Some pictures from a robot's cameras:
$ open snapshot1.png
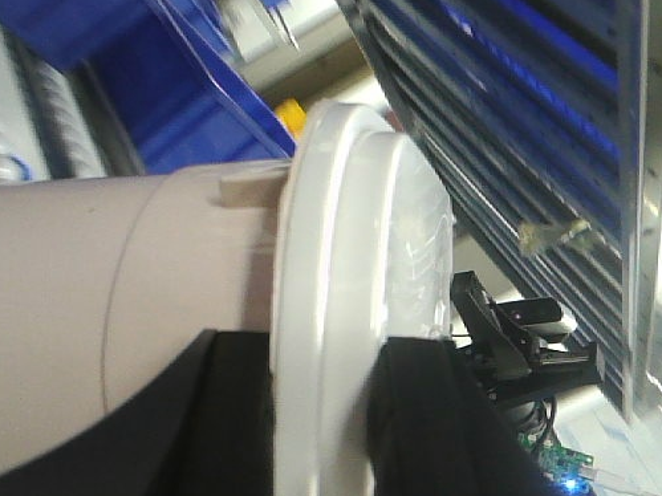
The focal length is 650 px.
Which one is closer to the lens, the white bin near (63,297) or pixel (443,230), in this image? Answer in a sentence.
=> Between the white bin near (63,297) and pixel (443,230), the one more in the foreground is the white bin near (63,297).
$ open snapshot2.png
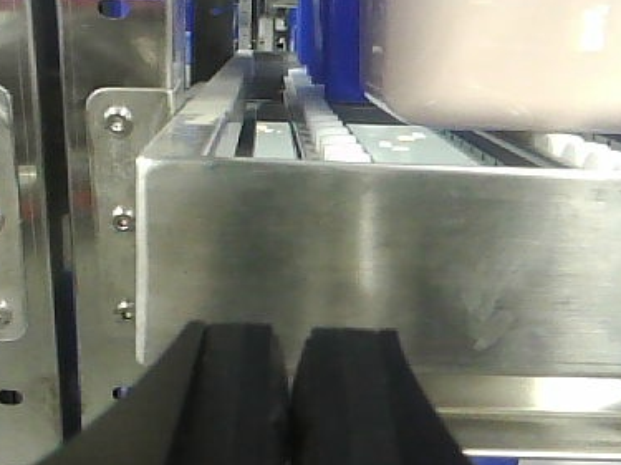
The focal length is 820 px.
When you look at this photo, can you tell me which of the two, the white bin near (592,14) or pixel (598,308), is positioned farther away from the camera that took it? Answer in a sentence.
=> As for the white bin near (592,14) and pixel (598,308), the farther away is the white bin near (592,14).
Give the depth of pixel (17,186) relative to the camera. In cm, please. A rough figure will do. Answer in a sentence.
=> The image puts pixel (17,186) at a depth of 36 cm.
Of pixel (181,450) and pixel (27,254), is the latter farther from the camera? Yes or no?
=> Yes
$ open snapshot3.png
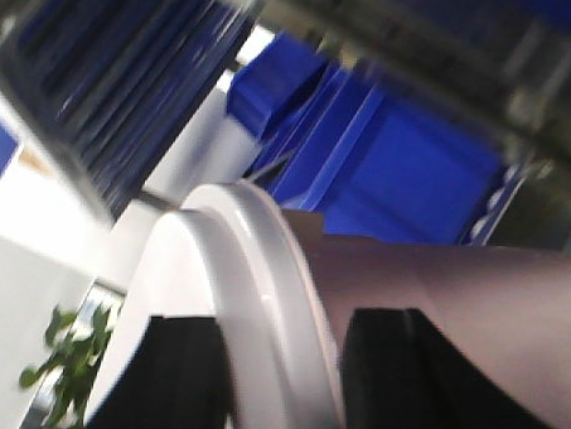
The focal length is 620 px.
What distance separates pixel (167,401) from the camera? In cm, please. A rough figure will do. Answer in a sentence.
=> Relative to the camera, pixel (167,401) sits at a depth of 9 cm.
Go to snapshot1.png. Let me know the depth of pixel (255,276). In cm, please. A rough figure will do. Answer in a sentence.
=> Pixel (255,276) appears at a camera distance of 13 cm.
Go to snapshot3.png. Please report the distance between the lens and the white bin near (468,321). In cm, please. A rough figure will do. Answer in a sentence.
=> Seen from the camera, the white bin near (468,321) lies at a depth of 15 cm.
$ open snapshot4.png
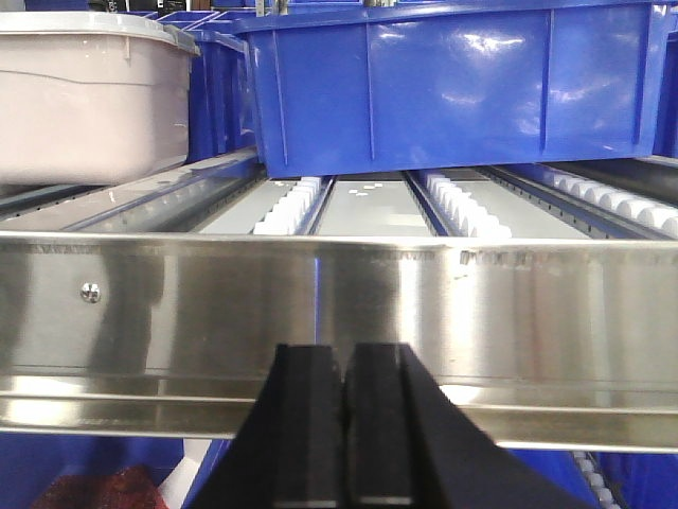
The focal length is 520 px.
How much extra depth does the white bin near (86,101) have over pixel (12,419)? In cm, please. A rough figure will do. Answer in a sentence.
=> The front-to-back separation from pixel (12,419) back to the white bin near (86,101) is 23 cm.
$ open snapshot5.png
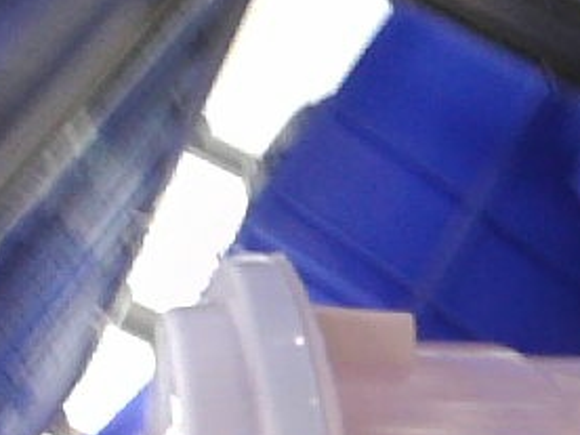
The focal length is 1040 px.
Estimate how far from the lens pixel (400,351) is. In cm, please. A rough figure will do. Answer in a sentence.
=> The camera sees pixel (400,351) at a depth of 15 cm.
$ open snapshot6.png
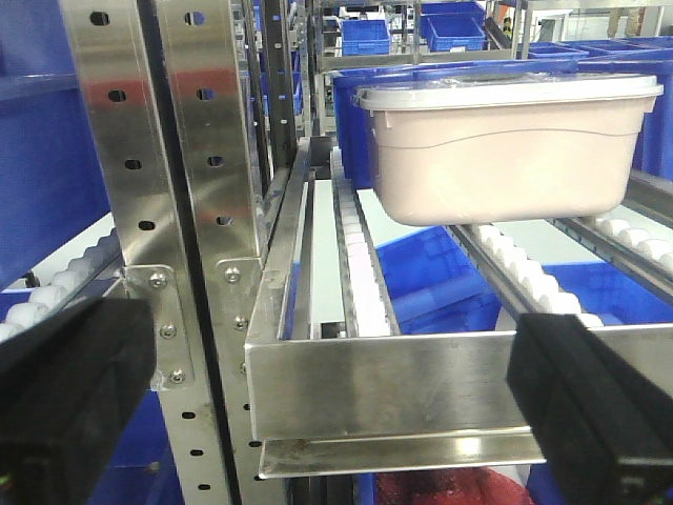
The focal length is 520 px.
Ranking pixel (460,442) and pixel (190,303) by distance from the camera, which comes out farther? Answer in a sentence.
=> Between pixel (190,303) and pixel (460,442), the one that lies farther from the camera is pixel (190,303).
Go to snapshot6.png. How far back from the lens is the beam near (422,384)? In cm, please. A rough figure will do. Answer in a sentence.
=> In camera coordinates, the beam near (422,384) has a depth of 32 cm.
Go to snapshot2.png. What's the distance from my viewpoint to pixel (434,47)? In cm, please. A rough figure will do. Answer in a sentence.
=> The depth of pixel (434,47) is 51 cm.
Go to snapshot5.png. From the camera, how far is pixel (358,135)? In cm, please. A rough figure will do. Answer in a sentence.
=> The scene depth at pixel (358,135) is 79 cm.
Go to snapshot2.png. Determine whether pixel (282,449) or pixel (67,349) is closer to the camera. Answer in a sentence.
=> For pixel (282,449) versus pixel (67,349), closer to the camera is pixel (282,449).
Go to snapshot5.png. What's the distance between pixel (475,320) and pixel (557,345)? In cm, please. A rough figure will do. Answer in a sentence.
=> As the crow flies, pixel (475,320) to pixel (557,345) is 7 cm.
